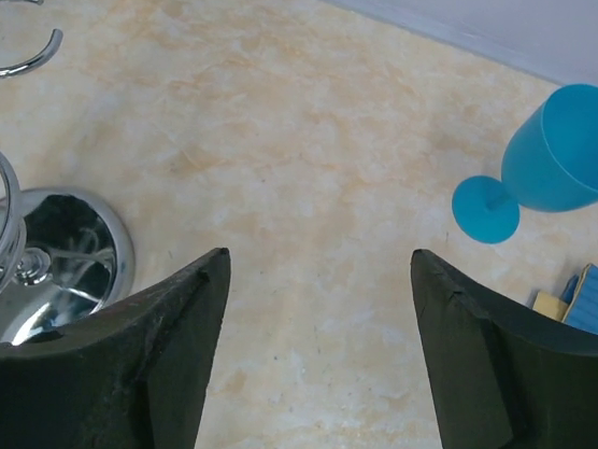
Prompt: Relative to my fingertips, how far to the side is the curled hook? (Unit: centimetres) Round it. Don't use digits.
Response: left twenty-eight centimetres

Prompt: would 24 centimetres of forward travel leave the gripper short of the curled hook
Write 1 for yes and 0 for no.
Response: 1

